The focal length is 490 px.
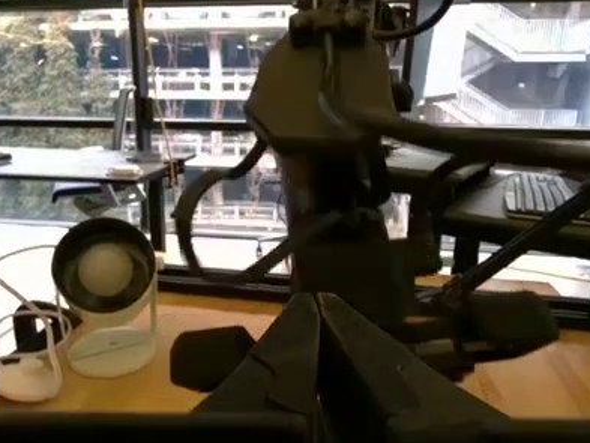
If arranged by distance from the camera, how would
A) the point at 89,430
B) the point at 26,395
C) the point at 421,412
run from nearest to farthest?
the point at 89,430 → the point at 421,412 → the point at 26,395

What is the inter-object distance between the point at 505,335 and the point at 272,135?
146mm

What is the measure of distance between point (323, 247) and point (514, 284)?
760 mm

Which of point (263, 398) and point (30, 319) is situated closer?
point (263, 398)

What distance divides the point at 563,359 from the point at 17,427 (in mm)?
798

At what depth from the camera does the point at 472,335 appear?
0.794 feet

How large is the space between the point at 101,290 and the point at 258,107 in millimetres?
490

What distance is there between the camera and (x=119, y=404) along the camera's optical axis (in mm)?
553

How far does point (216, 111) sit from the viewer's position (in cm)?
253.3

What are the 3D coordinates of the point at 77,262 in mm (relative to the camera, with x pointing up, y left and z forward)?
(-53, 285, 615)

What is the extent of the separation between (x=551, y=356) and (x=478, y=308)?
561mm

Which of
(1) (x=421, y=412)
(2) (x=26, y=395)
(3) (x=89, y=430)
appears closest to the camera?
(3) (x=89, y=430)

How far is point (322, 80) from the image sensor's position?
0.706 feet

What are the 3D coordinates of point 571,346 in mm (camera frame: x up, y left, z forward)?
(-186, -410, 745)

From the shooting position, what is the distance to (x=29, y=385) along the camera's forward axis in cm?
56.7

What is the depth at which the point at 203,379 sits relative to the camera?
235 mm

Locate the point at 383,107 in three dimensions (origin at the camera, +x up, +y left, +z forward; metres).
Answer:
(0.048, -0.037, 0.210)

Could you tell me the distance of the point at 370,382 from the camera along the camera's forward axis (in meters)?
0.068

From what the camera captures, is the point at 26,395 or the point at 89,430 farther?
the point at 26,395

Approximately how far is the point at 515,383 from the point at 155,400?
456 millimetres

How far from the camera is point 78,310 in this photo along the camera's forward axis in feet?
1.910

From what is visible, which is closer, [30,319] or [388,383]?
[388,383]

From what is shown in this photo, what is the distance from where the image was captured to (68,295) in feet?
1.919
